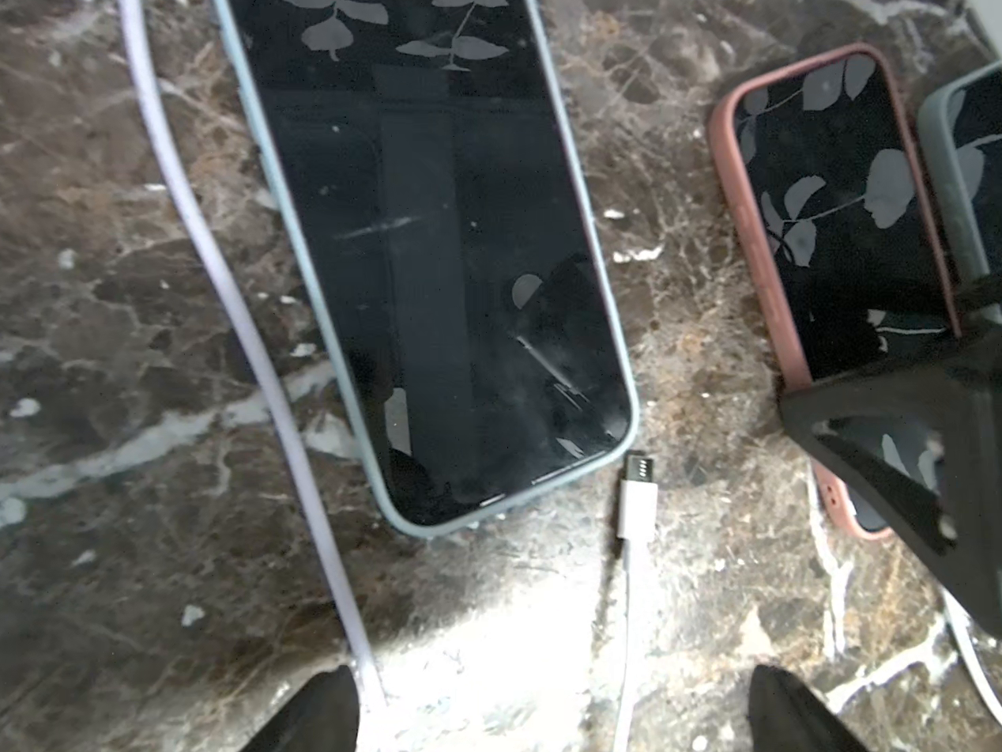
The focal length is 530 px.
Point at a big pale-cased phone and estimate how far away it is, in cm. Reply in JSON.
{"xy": [431, 218], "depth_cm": 13.4}
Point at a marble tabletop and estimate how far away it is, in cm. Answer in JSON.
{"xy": [12, 343], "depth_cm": 11.0}
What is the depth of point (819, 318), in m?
0.176
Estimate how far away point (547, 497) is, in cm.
15.2
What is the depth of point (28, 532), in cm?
11.1
